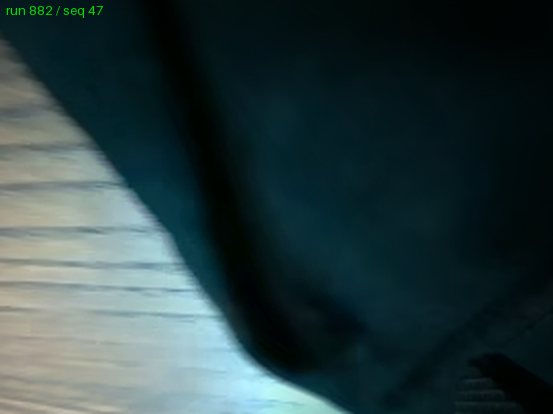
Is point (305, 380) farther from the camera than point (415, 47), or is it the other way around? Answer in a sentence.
It's point (305, 380).
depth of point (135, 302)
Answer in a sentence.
It's 5.4 inches away.
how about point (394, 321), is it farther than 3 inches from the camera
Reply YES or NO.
YES.
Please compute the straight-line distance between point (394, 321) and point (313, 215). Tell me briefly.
Close to 1.1 inches.
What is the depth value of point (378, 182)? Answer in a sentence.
It's about 4.1 inches away.
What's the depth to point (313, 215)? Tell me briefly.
Somewhere near 4.3 inches.
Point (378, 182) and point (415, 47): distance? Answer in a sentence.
My estimate is 0.9 inches.
